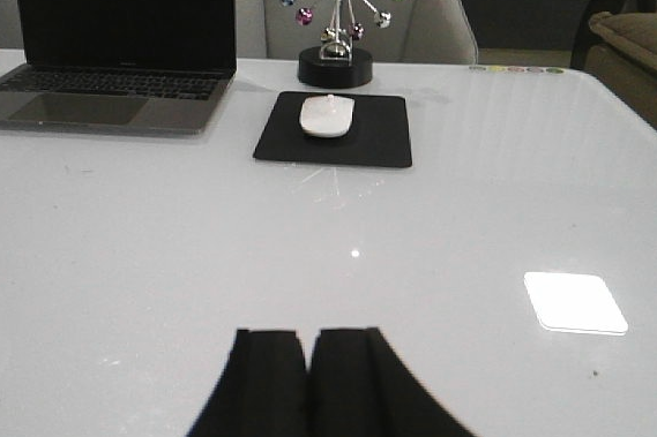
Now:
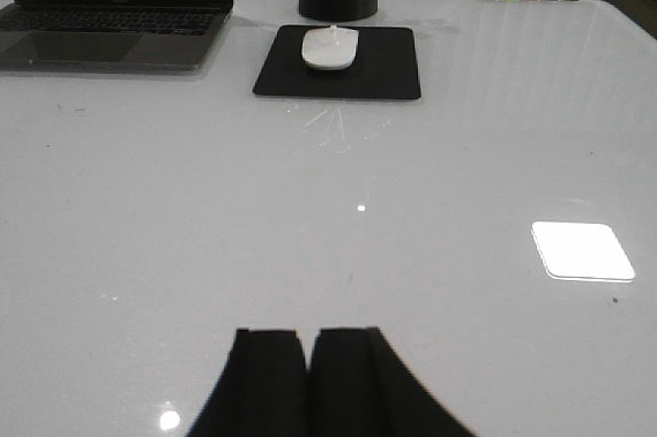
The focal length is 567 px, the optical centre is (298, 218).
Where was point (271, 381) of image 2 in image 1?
on the gripper
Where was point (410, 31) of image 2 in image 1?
[403, 100]
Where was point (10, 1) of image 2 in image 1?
[23, 61]
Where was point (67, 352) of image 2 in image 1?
[69, 417]
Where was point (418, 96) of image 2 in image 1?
[409, 164]
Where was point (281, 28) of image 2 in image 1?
[281, 94]
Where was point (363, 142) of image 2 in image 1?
[357, 209]
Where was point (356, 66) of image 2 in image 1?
[351, 133]
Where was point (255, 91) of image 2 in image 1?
[255, 156]
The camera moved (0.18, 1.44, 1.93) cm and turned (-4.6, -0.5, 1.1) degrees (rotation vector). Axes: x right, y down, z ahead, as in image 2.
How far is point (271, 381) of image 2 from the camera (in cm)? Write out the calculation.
Match in image 1: it moves with the camera, so can't triangulate
Estimated depth ≈ 9.4 cm
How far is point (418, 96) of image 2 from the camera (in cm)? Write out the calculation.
Match in image 1: (409, 164)
Lens distortion: small
With the camera's turn undone = (409, 164) rotated by (4.6, 0.5, -1.1) degrees = (414, 115)
Shift in y = 115 − 96 = 19 px
Pixels from centre = 115 − 218 = -103 px
Depth = (focal length × move down − pixels from centre × move ahead) ÷ shift = (567 × 1.44 − (-103) × 1.93) ÷ 19 = (816.48 − (-198.79)) ÷ 19 = 1015.27 ÷ 19 = 53.4 cm
